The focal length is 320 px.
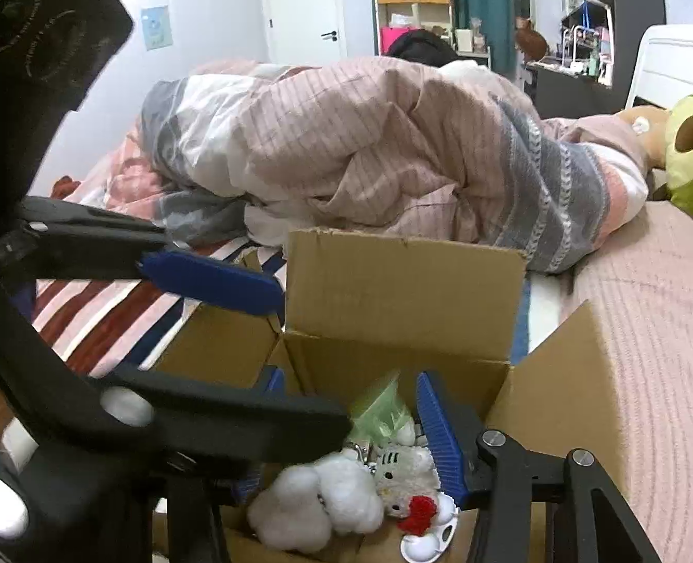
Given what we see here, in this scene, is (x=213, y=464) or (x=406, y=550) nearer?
(x=213, y=464)

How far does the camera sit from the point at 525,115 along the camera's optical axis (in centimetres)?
29.7

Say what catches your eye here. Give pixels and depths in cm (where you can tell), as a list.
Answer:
- box (399, 292): 18.8 cm
- jelly cup (382, 410)

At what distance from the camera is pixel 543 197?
0.994 feet

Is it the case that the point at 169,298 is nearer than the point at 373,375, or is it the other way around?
the point at 373,375

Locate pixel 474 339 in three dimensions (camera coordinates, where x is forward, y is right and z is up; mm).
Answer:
(180, 77, -34)

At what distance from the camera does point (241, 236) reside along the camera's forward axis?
0.533 meters

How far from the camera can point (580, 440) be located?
90mm

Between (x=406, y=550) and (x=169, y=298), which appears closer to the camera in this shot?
(x=406, y=550)

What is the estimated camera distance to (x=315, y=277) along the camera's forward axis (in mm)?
199

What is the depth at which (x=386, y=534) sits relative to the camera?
0.180m

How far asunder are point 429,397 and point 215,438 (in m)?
0.075

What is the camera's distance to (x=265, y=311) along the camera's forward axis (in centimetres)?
13.2

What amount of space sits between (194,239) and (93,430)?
0.515m

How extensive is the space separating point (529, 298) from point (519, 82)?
8.604 feet

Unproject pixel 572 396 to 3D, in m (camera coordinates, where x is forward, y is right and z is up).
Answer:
(0.108, 0.099, -0.049)

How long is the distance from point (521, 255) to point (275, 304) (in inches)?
5.51

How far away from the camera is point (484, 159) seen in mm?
330
